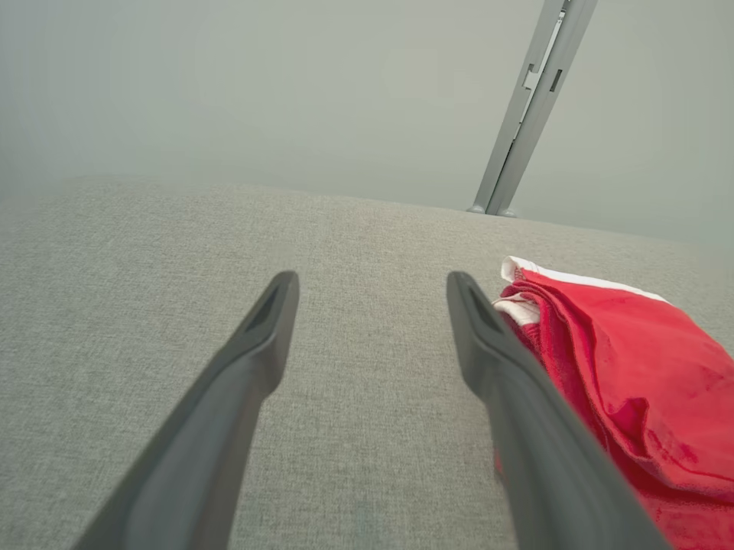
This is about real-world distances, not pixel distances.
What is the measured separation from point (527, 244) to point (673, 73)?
0.50 m

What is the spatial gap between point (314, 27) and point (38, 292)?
515 millimetres

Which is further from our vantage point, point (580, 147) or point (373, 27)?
point (580, 147)

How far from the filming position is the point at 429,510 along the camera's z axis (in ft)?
0.56

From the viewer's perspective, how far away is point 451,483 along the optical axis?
0.18 m

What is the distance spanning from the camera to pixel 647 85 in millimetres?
602

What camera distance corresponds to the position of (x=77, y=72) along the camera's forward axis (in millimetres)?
564

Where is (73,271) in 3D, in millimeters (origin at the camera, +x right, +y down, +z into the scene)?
(-208, -2, 252)

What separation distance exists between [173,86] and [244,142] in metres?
0.14

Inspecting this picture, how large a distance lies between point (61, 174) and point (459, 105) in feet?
2.45

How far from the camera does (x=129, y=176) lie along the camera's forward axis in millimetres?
386

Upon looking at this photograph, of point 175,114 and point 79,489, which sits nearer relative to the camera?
point 79,489

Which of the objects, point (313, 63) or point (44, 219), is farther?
point (313, 63)

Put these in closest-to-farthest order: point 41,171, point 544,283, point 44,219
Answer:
point 544,283
point 44,219
point 41,171

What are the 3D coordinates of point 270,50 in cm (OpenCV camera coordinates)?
(-15.1, -35.2, 56.0)

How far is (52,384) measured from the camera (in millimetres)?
186

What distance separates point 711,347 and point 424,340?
0.17m

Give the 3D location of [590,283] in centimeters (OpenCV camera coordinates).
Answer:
(14.6, 0.6, 24.5)

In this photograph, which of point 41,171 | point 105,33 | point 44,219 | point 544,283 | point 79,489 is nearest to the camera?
point 79,489

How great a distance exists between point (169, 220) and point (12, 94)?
568mm

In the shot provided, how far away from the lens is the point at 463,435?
0.655 feet

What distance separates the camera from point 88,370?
0.19 metres

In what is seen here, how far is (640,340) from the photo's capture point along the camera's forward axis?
0.21 metres
